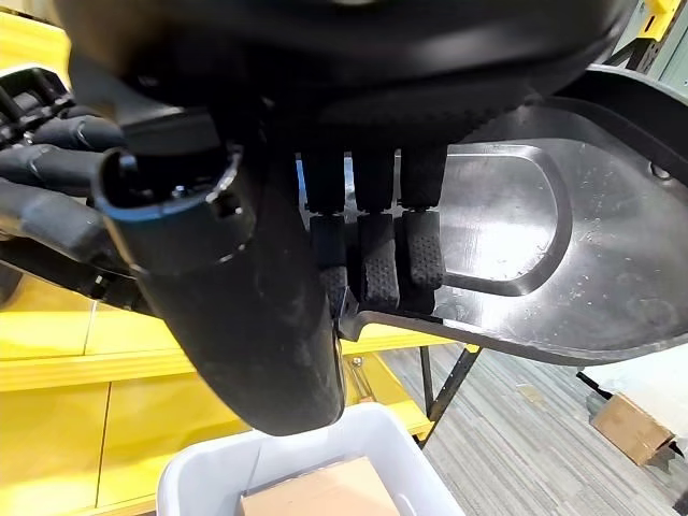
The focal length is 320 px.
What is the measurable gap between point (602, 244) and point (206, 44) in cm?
18.4

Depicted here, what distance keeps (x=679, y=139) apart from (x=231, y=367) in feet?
0.769

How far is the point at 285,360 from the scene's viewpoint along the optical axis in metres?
0.068

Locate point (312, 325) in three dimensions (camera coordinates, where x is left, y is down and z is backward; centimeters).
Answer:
(0.6, 1.2, -6.9)

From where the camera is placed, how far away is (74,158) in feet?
0.409

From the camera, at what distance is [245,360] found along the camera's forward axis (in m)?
0.065

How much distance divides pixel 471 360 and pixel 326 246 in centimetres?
87.6

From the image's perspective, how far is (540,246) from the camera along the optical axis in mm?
150

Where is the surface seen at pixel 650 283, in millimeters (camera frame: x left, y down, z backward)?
(-142, 7, -149)

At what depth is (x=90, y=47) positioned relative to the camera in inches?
1.59

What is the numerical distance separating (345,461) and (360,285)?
2.116 feet

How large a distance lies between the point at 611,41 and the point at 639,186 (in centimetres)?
17.2

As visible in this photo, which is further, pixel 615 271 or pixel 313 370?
pixel 615 271

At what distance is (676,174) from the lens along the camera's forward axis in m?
0.169

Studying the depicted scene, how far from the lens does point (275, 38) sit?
0.041 m

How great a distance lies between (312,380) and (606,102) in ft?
0.710

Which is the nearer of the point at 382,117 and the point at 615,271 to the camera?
the point at 382,117

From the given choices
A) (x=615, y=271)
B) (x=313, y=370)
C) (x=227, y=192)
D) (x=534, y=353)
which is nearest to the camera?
(x=227, y=192)

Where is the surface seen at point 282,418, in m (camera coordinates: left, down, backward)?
(0.015, 0.038, -0.081)

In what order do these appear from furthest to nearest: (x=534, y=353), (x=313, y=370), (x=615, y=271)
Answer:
(x=615, y=271), (x=534, y=353), (x=313, y=370)

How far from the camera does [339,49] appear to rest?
0.142 feet

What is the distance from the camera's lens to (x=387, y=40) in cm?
4.2
